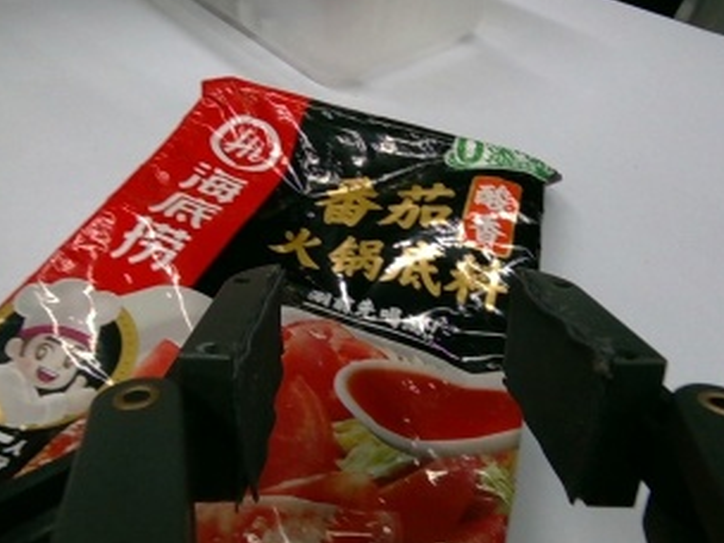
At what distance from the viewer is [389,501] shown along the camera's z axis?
11.4cm

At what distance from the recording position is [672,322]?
7.57 inches

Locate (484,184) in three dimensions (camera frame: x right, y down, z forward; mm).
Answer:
(43, -31, 184)

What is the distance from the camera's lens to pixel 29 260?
185 millimetres

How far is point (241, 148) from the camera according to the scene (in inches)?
7.77

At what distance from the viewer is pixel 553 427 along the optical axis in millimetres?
82

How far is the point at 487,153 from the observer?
0.642ft

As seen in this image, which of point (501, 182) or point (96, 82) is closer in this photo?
point (501, 182)

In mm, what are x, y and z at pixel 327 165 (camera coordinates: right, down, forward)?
(-13, -40, 196)

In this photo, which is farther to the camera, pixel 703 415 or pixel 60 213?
pixel 60 213

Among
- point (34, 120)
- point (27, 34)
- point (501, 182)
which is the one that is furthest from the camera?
point (27, 34)

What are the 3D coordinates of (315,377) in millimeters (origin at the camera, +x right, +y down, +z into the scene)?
(-12, 26, 128)

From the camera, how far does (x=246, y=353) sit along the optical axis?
0.07 meters

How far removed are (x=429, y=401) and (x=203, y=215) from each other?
0.09 m

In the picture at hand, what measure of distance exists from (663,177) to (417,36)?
14.7 cm

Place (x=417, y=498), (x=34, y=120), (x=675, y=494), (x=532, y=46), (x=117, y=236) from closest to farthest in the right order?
(x=675, y=494), (x=417, y=498), (x=117, y=236), (x=34, y=120), (x=532, y=46)

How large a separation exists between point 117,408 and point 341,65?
0.24 meters

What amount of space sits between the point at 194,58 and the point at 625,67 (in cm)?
25.8

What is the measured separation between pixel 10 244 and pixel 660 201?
0.898 feet

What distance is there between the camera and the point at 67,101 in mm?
249

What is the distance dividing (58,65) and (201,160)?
0.489 feet

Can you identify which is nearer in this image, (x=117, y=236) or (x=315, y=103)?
(x=117, y=236)

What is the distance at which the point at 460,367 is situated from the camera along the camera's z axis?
0.14 m
